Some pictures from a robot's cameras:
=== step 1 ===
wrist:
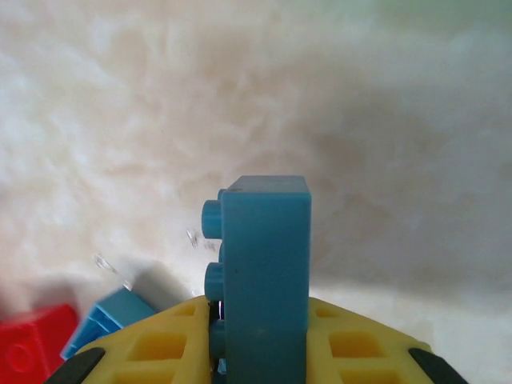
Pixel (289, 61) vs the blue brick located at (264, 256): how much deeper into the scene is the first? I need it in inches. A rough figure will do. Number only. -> 2
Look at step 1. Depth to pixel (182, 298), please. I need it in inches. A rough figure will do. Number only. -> 6
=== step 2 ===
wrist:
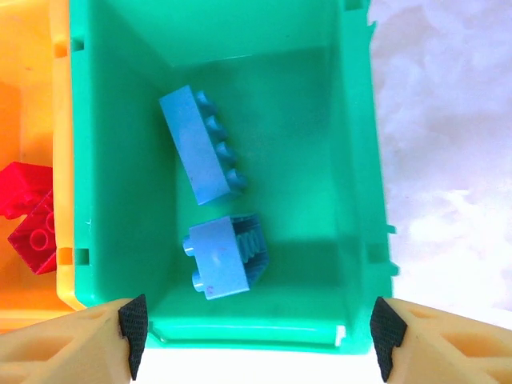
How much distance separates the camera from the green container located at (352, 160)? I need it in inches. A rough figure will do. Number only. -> 4
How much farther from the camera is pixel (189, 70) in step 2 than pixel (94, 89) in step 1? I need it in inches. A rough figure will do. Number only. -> 2
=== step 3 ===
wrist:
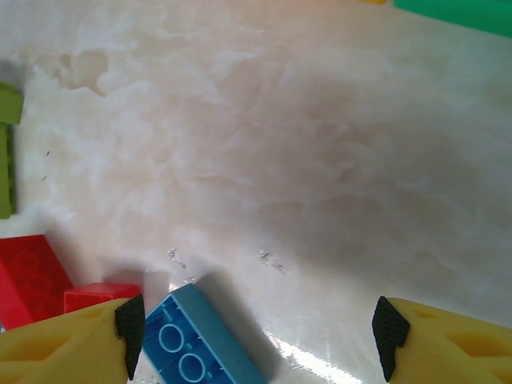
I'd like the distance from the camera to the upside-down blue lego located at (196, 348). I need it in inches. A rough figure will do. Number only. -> 6
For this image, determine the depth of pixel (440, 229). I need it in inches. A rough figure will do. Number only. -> 5
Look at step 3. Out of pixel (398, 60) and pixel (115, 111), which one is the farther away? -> pixel (115, 111)
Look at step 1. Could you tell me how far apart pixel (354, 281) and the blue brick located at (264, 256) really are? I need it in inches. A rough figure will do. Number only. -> 3
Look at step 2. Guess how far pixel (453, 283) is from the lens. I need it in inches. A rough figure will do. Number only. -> 7
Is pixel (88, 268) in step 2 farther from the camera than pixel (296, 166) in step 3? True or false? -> False
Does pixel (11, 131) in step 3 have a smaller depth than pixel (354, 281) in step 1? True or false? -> False
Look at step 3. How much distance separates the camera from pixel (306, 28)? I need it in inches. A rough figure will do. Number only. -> 6
